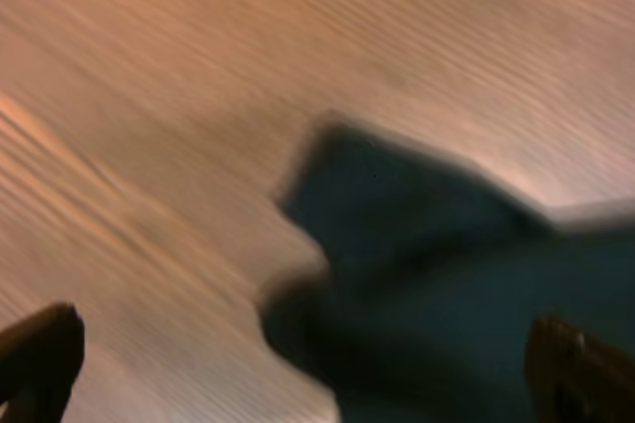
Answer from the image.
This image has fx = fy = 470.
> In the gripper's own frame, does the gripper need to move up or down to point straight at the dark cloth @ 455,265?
It's down.
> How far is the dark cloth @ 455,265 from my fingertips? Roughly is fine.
Around 14 centimeters, I'd say.
